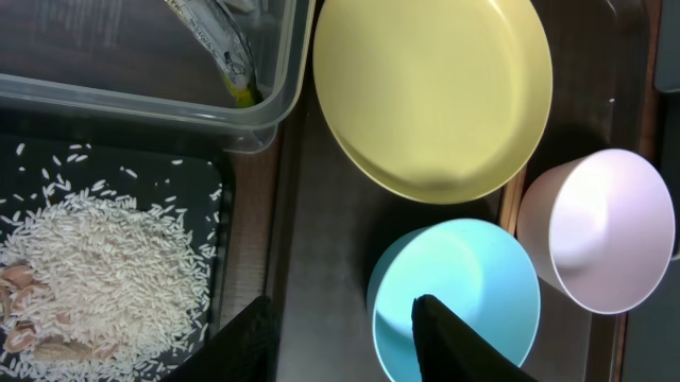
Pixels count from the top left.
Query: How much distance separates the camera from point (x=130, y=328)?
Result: 8.0 in
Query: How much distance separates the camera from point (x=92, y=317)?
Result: 7.8 in
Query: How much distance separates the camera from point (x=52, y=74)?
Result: 7.7 in
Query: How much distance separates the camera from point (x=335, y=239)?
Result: 9.5 in
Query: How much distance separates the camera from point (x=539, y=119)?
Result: 10.3 in
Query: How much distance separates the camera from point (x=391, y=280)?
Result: 9.8 in
